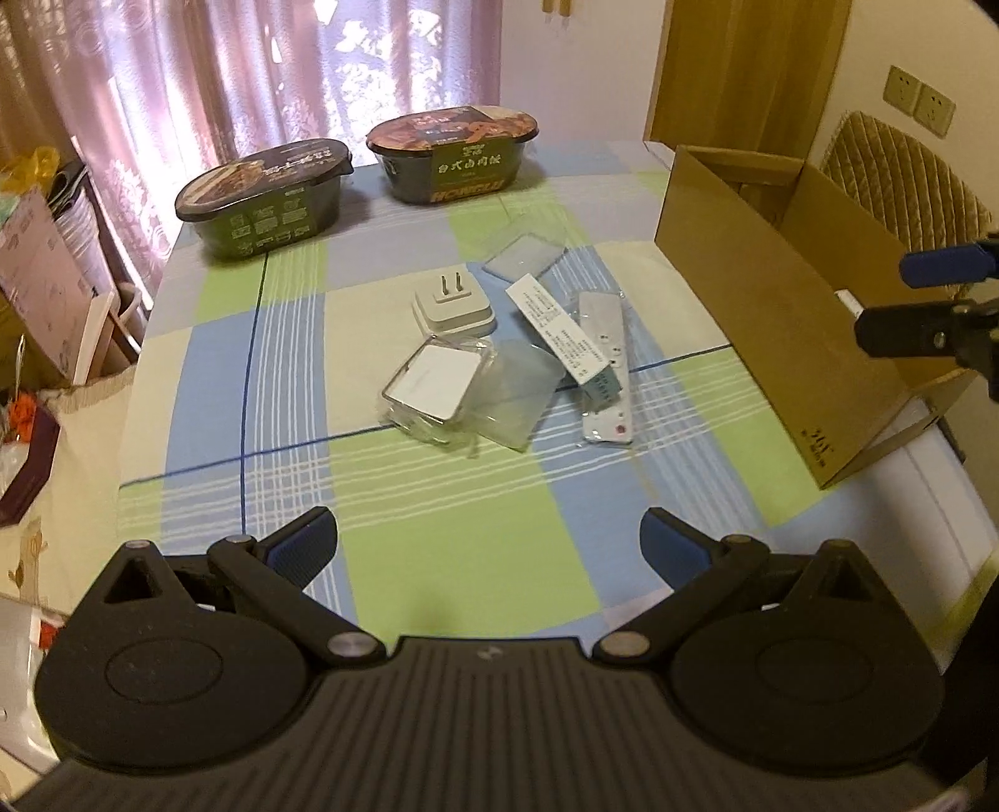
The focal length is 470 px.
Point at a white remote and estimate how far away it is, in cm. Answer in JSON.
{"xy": [601, 311], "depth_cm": 39.4}
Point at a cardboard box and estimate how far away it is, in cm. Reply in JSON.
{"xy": [765, 238], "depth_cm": 31.7}
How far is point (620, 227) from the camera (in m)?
0.515
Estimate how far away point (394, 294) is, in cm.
43.1
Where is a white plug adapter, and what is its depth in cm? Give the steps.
Location: (449, 303)
Opposite edges: (413, 302), (489, 302)
Size in pixels = 489 - 413 = 76 px
Real size: about 6.4 cm
Distance = focal length * real size / size in pixels = 470 * 6.4 / 76 = 39.6 cm
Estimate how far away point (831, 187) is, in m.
0.398
